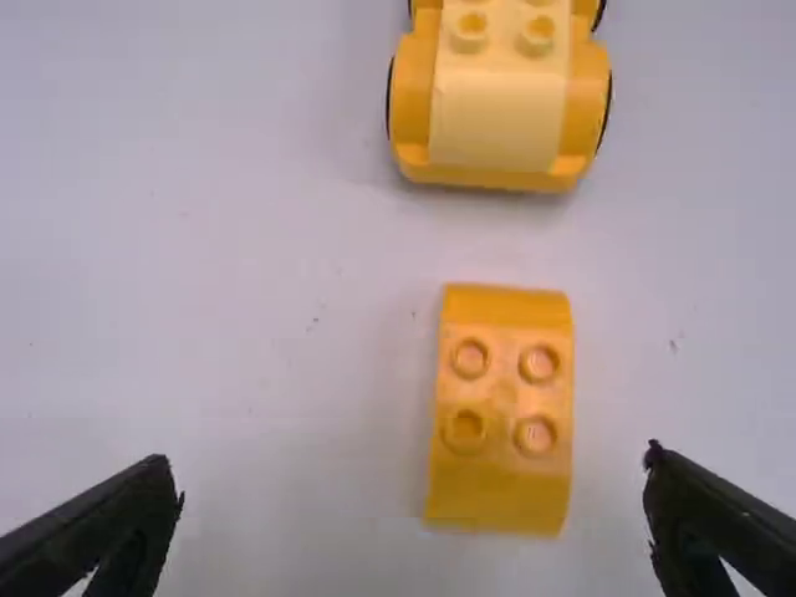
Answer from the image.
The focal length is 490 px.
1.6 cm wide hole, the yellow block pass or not no
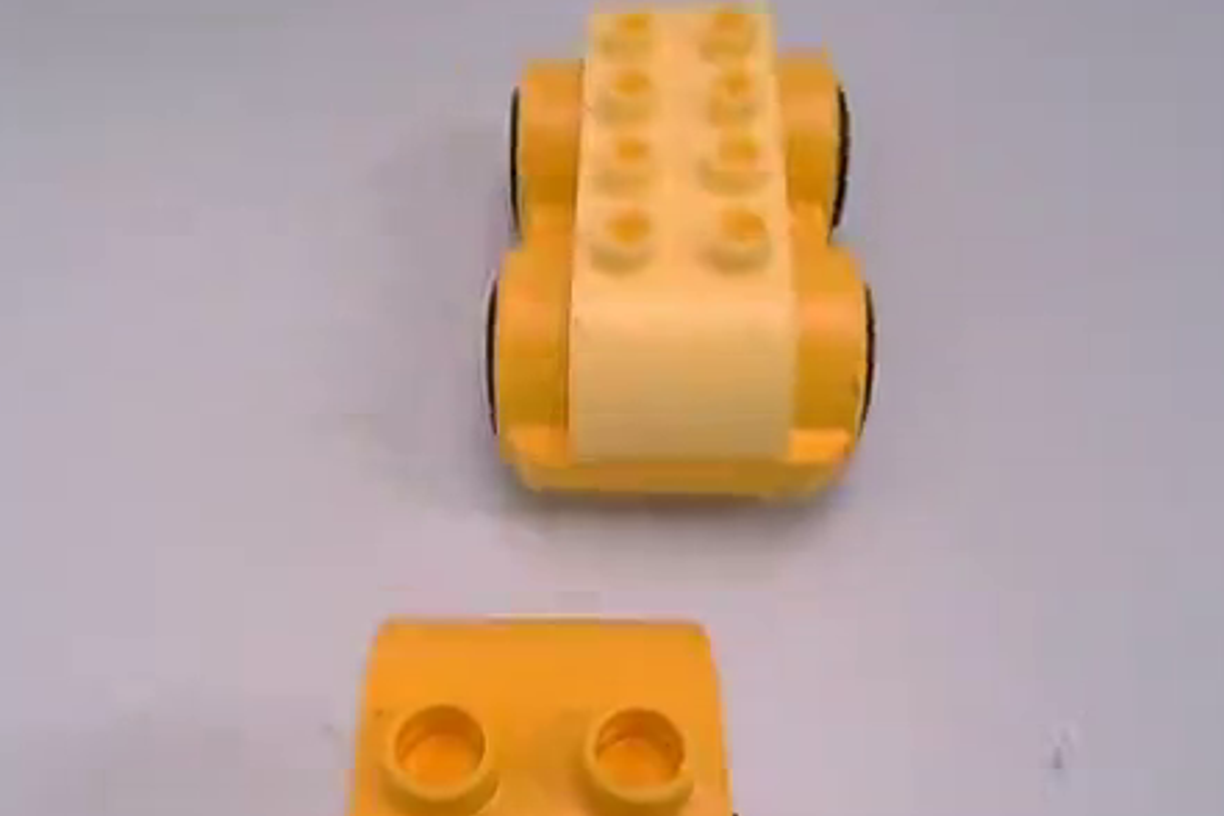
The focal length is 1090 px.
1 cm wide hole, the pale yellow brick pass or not no
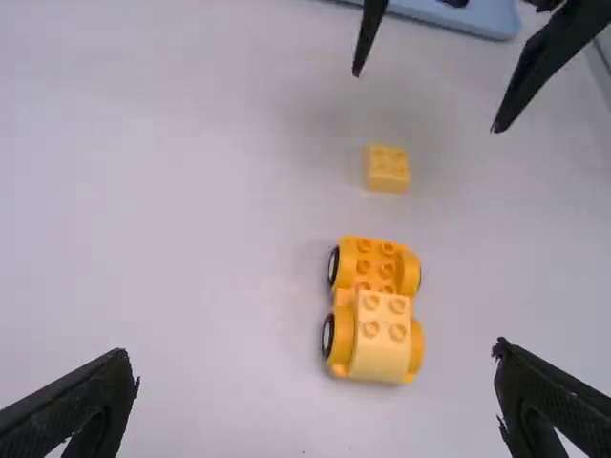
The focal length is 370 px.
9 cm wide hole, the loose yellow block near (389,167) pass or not yes
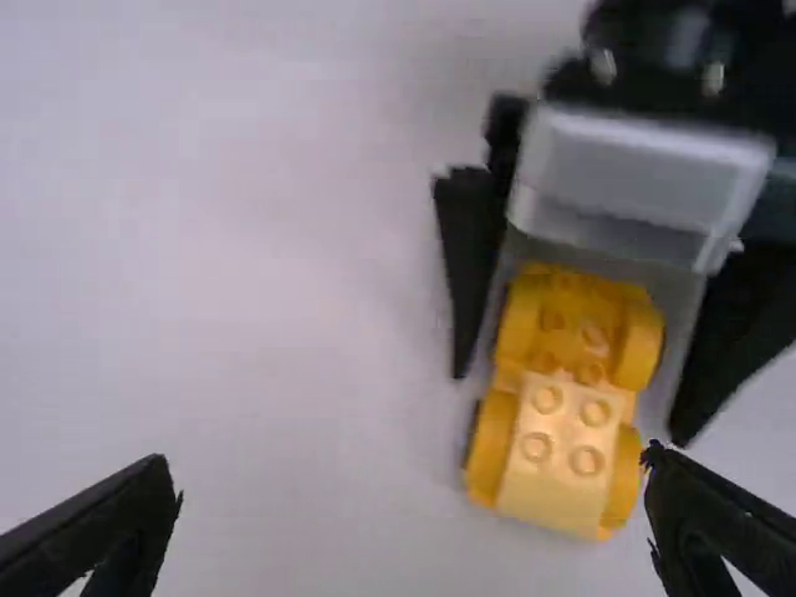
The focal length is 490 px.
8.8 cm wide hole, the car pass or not yes
